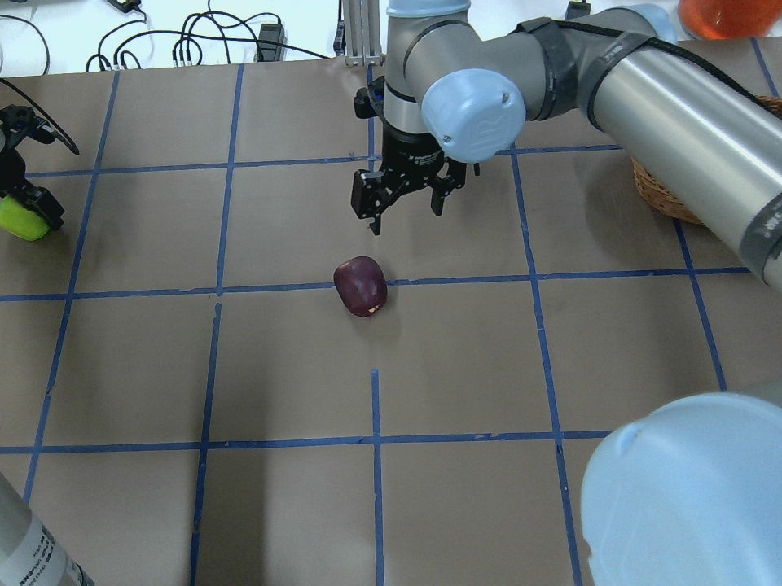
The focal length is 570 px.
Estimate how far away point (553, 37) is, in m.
0.472
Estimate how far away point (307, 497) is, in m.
0.762
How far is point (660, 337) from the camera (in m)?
0.829
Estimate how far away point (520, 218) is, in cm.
91.6
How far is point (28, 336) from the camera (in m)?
0.879
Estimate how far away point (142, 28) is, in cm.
125.0
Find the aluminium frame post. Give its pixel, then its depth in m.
(361, 18), 0.975 m
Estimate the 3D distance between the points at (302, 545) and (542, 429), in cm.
35.7
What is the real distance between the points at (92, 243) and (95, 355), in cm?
19.8
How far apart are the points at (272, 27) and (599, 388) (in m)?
0.969
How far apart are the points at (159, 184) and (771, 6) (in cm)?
116.1
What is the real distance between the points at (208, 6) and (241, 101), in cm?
37.9
